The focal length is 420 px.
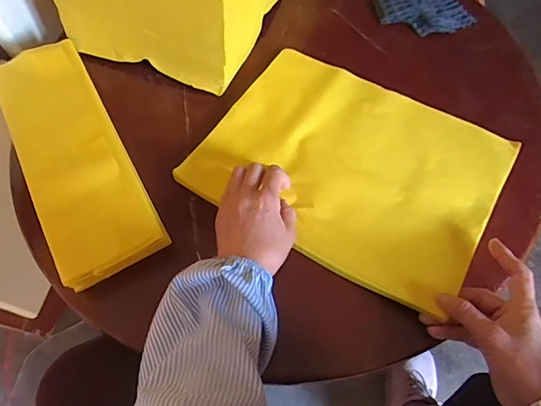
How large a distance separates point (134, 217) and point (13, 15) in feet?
1.40

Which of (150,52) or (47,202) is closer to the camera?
(47,202)

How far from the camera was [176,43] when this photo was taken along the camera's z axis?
0.55 meters

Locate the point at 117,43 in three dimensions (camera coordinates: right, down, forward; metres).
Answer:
(-0.220, -0.230, 0.601)

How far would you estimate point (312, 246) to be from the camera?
1.585 ft

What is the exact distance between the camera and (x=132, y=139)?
1.892ft

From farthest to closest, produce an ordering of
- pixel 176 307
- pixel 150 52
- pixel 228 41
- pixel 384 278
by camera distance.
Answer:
1. pixel 150 52
2. pixel 228 41
3. pixel 384 278
4. pixel 176 307

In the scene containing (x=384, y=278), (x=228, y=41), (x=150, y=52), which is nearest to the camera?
(x=384, y=278)

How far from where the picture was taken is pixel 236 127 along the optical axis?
0.56 metres

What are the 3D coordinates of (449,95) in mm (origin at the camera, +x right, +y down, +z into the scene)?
(257, -155, 604)

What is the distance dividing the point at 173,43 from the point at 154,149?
0.469 feet

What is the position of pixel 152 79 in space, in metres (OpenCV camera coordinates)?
(-0.179, -0.187, 0.630)

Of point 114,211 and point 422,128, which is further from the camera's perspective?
point 422,128

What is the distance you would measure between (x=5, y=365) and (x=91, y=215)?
0.66 metres

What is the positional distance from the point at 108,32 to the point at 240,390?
1.662 ft

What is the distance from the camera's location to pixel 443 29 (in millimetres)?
645

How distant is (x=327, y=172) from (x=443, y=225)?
0.15 m

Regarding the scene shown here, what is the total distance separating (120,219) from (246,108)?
0.751 ft

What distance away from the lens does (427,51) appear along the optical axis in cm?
62.9

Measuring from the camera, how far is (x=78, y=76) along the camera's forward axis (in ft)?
1.88

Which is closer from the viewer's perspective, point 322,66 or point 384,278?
point 384,278

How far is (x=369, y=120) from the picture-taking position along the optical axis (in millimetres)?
565

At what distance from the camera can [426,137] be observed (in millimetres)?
548
